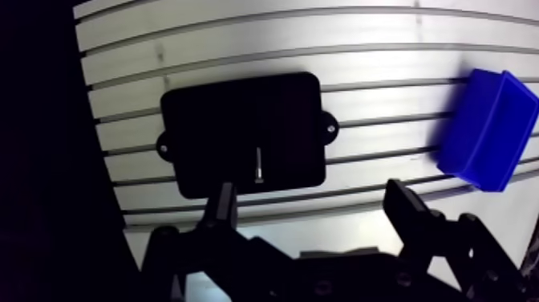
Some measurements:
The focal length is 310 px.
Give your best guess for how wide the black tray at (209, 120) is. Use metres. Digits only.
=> 0.150
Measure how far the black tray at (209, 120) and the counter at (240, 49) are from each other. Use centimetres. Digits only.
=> 9.7
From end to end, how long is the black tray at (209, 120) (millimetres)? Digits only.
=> 242
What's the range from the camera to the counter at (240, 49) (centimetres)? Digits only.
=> 36.5
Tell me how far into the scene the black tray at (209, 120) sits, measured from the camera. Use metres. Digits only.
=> 0.384
